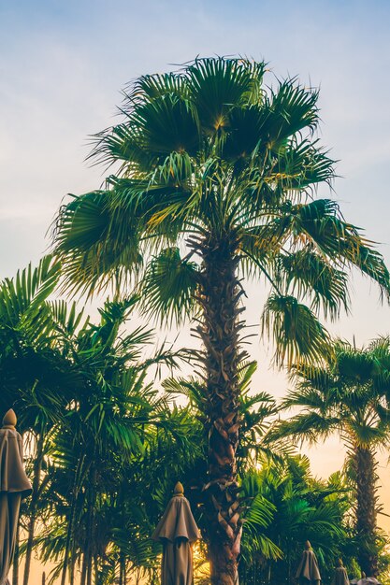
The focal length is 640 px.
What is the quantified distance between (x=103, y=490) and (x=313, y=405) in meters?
6.87

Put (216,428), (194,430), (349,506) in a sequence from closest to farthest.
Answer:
1. (216,428)
2. (194,430)
3. (349,506)

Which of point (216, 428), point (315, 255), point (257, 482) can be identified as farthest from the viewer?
point (257, 482)

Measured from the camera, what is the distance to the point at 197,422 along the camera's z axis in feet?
35.7

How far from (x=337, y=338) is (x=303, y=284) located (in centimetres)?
662

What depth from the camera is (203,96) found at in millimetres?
7996

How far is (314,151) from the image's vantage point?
845 centimetres

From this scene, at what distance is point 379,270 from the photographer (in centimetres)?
802

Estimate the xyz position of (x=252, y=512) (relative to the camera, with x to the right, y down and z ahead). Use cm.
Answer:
(100, 381, 1102)

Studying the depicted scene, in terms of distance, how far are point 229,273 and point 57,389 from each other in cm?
251

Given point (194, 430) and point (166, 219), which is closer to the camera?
point (166, 219)

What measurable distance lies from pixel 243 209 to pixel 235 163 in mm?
683

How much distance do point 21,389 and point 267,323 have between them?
3.37 m

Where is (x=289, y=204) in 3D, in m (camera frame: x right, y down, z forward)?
(1.20, -1.12, 8.09)

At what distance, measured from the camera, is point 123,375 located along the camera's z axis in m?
8.70

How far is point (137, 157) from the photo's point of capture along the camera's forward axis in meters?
8.45

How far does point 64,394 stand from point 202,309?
2.00 meters

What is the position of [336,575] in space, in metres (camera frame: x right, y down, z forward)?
(2.91, 5.83, 13.15)

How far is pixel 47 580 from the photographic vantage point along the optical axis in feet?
35.9

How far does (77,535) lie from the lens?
9.26 meters

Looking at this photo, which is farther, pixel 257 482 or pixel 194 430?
pixel 257 482

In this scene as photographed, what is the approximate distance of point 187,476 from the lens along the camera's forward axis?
405 inches

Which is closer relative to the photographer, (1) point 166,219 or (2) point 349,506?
(1) point 166,219
